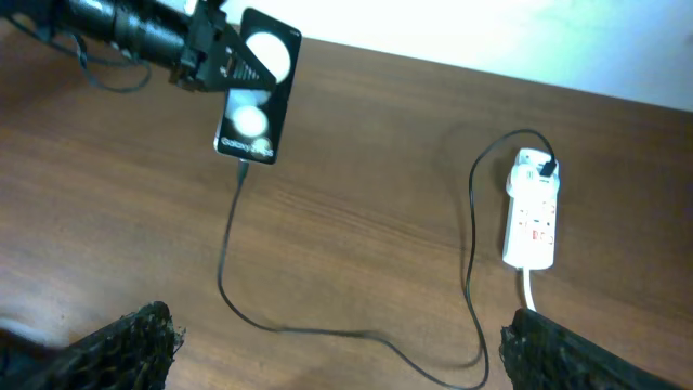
Give the depth of the point at x=28, y=348 relative to the camera.
(a) 278 mm (b) 835 mm (c) 482 mm (d) 1447 mm
Answer:
c
Need to know the nearer one: the point at x=251, y=171 or the point at x=380, y=52.
(a) the point at x=251, y=171 (b) the point at x=380, y=52
Answer:
a
What's the depth of the point at x=201, y=25 in this frame?
(a) 652 mm (b) 317 mm (c) 2749 mm (d) 1339 mm
Answer:
b
Find the distance between the point at x=562, y=130 and the camera.
(a) 650 mm (b) 348 mm (c) 187 mm (d) 100 mm
Answer:
a
Which sits further from the lens, the point at x=278, y=36 or the point at x=437, y=189?
(a) the point at x=437, y=189 (b) the point at x=278, y=36
Answer:
a
If you measured straight from the point at x=278, y=36 to the point at x=28, y=348 with a ruler, what would you get?
(a) 1008 mm (b) 541 mm (c) 3510 mm (d) 1881 mm
Answer:
b
